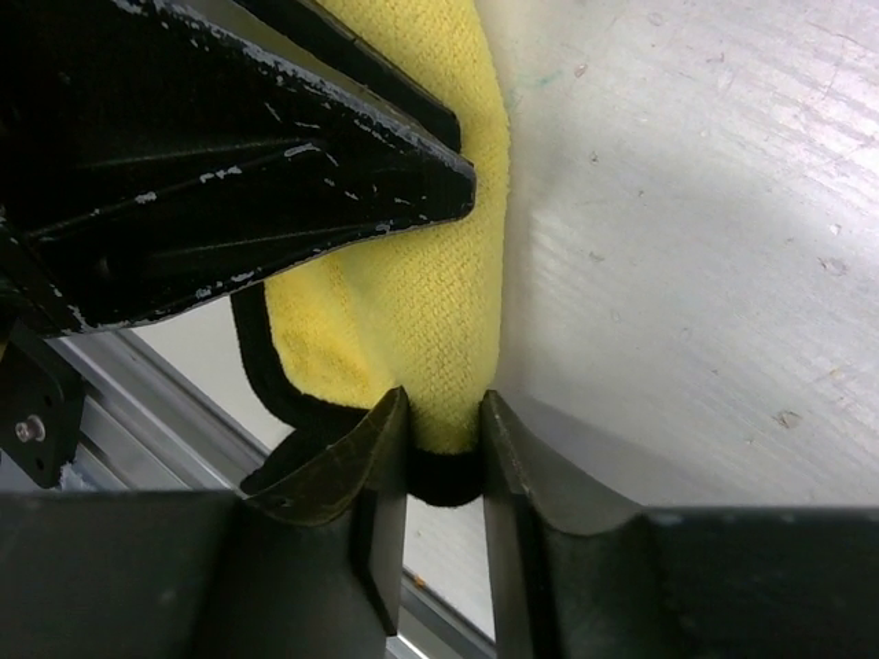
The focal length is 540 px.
Measured sideways from the fingers, the position of the yellow towel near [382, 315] is 1.6 cm to the left.
The along-axis distance from the fingertips to the yellow towel works out to 1.1 cm.
